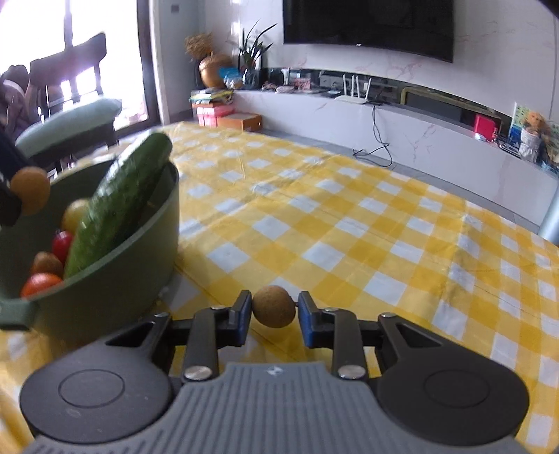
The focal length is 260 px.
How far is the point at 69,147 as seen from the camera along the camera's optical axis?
680 millimetres

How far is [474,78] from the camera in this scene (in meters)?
1.00

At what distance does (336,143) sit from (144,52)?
2.16 meters

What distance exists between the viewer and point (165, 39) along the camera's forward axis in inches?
75.61

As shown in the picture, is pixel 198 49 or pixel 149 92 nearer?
pixel 198 49

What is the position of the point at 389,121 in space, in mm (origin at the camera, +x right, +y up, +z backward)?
(670, 669, -1332)

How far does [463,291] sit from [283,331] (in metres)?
0.16

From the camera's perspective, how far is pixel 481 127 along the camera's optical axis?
107.8 cm

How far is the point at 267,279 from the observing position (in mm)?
212

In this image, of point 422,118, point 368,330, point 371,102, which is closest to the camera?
point 368,330

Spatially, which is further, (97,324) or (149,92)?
(149,92)

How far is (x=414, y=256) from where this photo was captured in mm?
226

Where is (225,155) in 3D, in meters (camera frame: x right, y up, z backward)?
(-0.085, 0.134, -0.427)

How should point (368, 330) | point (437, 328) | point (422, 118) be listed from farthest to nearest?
point (422, 118) → point (437, 328) → point (368, 330)

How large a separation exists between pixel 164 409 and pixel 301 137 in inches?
73.61

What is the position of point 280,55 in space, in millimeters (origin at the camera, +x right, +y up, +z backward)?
(43, 1473, -1781)

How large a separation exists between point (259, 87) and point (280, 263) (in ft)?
7.09

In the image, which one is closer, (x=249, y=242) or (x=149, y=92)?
(x=249, y=242)

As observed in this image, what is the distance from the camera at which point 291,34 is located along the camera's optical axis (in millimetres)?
1521

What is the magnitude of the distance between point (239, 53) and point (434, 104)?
5.516 feet

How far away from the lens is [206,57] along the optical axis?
6.427ft

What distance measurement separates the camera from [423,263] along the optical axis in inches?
8.56

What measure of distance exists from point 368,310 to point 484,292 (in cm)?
12.5
